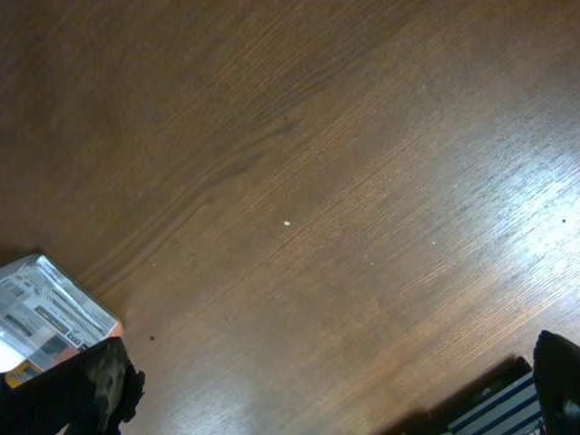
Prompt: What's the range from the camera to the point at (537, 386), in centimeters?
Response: 8.9 cm

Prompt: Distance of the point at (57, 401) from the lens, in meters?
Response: 0.072 m

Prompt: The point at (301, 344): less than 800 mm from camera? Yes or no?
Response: yes

